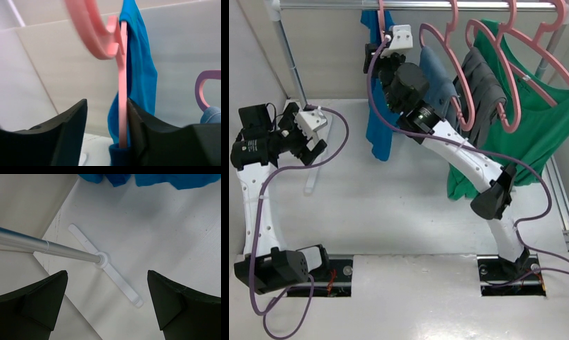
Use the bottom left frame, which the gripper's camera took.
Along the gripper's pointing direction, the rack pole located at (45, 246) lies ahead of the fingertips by 73 mm.
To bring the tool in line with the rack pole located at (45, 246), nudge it left.
